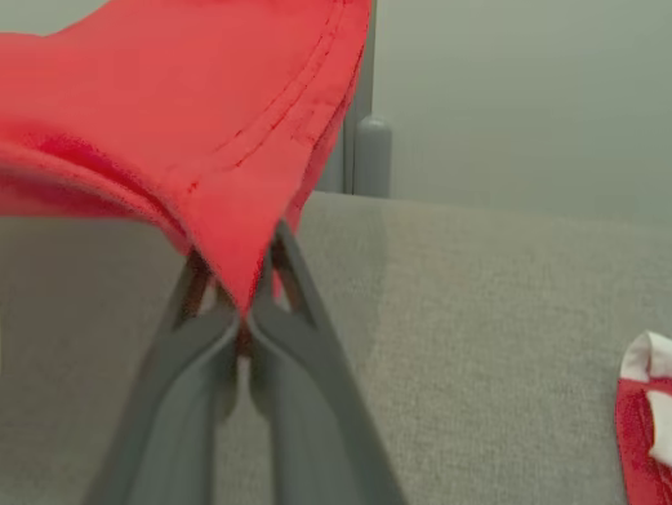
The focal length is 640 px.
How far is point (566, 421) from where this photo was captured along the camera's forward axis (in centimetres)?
27.3

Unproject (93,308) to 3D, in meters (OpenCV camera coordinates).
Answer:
(-0.120, 0.028, 0.303)

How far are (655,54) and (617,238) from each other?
1.030 ft

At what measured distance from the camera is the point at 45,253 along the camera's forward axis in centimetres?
33.0

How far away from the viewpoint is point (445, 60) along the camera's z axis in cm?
63.0

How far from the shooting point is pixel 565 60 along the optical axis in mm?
616

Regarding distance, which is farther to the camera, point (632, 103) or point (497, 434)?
point (632, 103)

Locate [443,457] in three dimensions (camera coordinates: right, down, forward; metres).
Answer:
(0.038, 0.076, 0.257)

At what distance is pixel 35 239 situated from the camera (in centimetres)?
33.7

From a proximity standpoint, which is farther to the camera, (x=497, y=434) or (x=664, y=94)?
(x=664, y=94)

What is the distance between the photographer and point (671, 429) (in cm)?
25.2

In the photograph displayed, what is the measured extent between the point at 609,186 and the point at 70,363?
23.40 inches

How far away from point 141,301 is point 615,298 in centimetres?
22.8

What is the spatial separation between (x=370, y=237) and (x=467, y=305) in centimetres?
6.7

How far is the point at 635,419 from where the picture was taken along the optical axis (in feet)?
0.882

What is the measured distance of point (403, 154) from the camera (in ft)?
2.330

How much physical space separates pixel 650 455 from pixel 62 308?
0.829ft

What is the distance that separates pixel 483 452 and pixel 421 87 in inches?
18.24

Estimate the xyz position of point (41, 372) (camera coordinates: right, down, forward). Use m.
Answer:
(-0.132, 0.055, 0.273)

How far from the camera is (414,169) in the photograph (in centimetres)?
72.3

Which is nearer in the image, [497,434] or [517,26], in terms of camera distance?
[497,434]
